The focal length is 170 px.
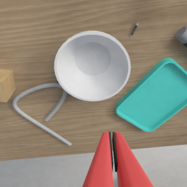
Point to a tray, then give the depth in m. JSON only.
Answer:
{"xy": [158, 96], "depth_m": 0.287}

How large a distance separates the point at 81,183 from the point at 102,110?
1.74m

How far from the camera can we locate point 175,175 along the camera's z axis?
1739 millimetres

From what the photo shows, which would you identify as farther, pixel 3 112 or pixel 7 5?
pixel 3 112

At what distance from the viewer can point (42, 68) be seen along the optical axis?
26.5 cm

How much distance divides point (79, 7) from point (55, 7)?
2.9 cm

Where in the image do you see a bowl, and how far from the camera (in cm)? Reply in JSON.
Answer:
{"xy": [92, 65], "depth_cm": 25.7}

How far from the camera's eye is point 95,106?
0.30 meters

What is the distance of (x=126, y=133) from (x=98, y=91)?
0.13 metres

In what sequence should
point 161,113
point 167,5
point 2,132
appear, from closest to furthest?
point 167,5 < point 161,113 < point 2,132

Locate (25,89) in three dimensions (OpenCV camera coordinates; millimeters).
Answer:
(-108, -6, 286)

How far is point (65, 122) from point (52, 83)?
0.289 feet

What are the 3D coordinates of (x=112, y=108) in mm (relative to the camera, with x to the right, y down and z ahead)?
(34, 26, 306)

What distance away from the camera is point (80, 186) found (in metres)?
1.83

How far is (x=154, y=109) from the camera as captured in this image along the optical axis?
30.3cm

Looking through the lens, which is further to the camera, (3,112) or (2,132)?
(2,132)

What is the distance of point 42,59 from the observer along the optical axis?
256 mm

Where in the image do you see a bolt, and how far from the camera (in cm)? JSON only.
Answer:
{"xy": [134, 28], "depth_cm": 22.7}

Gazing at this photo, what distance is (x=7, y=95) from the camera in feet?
0.84

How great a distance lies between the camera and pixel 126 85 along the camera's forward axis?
0.918 feet
